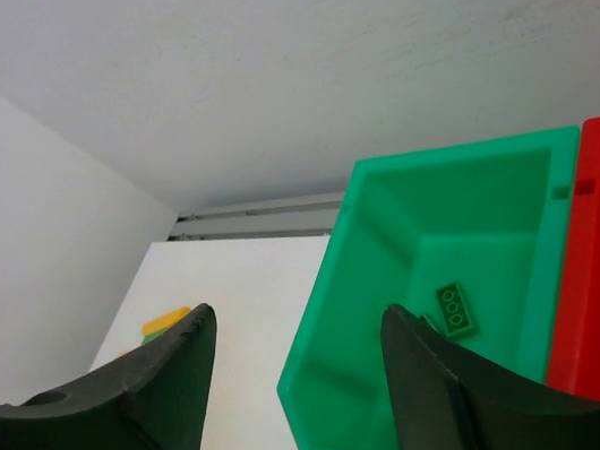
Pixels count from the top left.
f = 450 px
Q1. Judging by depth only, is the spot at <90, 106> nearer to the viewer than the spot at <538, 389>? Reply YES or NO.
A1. NO

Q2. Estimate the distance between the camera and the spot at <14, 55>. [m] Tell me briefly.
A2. Roughly 0.465 meters from the viewpoint.

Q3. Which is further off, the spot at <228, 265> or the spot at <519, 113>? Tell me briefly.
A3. The spot at <228, 265> is the more distant one.

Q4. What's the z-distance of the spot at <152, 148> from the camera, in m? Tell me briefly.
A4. 0.544 meters or so.

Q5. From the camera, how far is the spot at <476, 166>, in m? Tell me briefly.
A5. Looks like 0.222 meters.

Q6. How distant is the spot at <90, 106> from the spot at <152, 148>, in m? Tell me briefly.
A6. Best guess: 0.080 meters.

